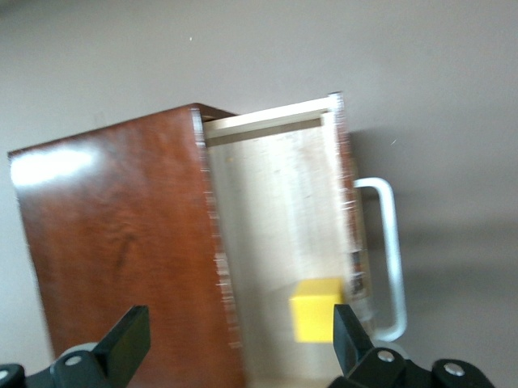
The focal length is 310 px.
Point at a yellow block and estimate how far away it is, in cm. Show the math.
Location: (317, 310)
Endpoints: (315, 279), (318, 343)
Apparent size = sqrt((318 - 315)^2 + (343 - 279)^2) = 64 px
Real size ≈ 6.1 cm
Depth = focal length * real size / apparent size = 310 * 6.1 / 64 = 29.5 cm
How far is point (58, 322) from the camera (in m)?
0.373
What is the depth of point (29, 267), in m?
0.685
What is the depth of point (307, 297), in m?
0.306
